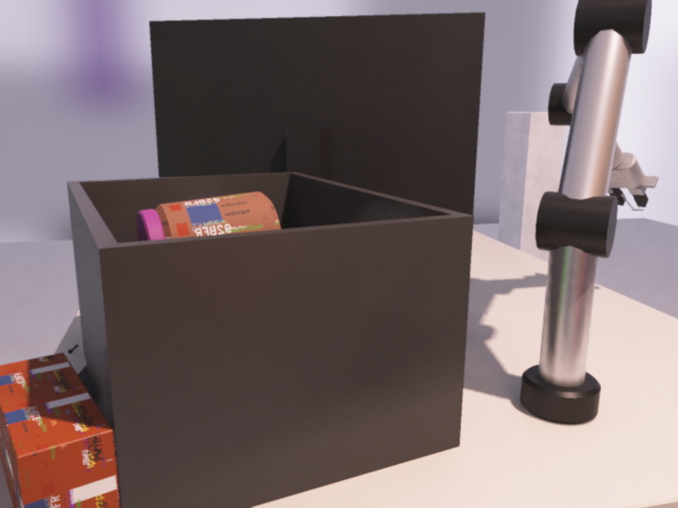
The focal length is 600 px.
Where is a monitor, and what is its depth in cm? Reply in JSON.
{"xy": [325, 100], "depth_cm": 95.3}
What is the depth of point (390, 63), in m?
0.918
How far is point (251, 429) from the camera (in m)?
0.461
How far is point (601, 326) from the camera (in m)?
0.884
